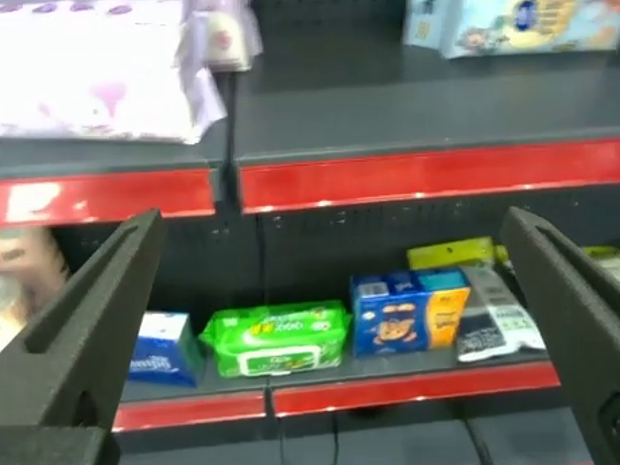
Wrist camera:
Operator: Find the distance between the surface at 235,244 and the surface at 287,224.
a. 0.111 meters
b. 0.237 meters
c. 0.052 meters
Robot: a
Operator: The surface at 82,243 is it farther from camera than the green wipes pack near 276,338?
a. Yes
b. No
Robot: a
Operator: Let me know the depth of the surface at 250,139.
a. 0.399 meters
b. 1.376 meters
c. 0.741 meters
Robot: a
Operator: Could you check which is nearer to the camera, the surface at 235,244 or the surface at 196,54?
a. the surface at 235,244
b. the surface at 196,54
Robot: b
